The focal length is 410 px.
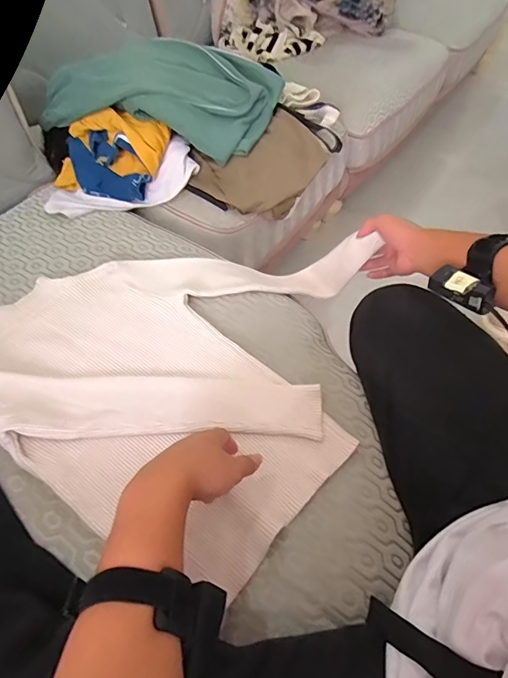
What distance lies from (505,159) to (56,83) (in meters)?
1.756

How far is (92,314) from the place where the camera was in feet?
2.076

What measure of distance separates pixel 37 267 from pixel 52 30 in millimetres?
864

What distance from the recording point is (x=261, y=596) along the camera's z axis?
0.435m

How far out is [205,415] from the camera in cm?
52.6

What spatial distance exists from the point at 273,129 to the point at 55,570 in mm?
849

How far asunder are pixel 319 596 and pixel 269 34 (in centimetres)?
139.6

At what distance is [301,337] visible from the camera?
2.084ft

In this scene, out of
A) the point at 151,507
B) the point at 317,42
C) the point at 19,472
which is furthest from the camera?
the point at 317,42

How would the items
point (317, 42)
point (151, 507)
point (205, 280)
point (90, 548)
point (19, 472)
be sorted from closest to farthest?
point (151, 507) → point (90, 548) → point (19, 472) → point (205, 280) → point (317, 42)

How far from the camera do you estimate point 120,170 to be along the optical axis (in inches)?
31.68

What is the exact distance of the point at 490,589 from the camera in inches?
11.88

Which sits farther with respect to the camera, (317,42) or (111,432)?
(317,42)

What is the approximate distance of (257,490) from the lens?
0.475m

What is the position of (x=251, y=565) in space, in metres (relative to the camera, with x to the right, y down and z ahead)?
(-0.002, 0.238, 0.435)

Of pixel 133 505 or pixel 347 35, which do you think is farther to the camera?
pixel 347 35

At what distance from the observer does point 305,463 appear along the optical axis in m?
0.507

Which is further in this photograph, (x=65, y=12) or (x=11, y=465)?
(x=65, y=12)

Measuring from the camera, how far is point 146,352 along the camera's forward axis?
58.7cm

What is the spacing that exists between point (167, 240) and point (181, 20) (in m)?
0.885

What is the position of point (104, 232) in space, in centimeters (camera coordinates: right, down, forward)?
(-27.5, -19.6, 76.2)

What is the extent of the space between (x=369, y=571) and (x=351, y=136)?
40.61 inches

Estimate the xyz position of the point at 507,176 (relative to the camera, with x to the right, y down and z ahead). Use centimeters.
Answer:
(111.9, -71.6, 182.6)
